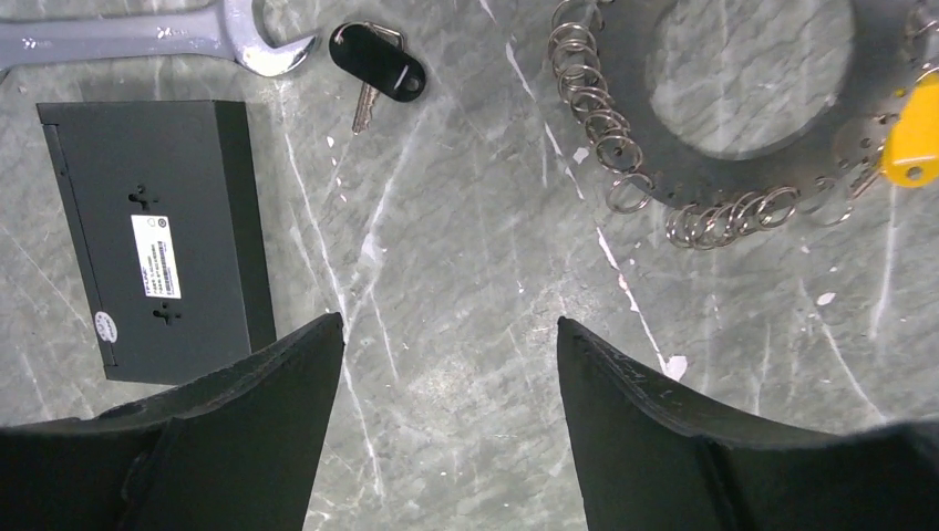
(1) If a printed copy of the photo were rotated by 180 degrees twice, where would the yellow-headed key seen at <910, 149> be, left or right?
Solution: Right.
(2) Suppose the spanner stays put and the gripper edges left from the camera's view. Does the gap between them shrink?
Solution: Yes.
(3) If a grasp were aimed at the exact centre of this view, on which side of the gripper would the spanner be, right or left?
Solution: Left.
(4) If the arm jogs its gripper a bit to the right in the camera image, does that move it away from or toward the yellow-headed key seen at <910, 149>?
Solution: Toward.
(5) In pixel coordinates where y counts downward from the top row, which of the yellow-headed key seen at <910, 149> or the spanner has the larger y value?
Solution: The yellow-headed key.
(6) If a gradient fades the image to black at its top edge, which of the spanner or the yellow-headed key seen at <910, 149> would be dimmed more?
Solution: The spanner.
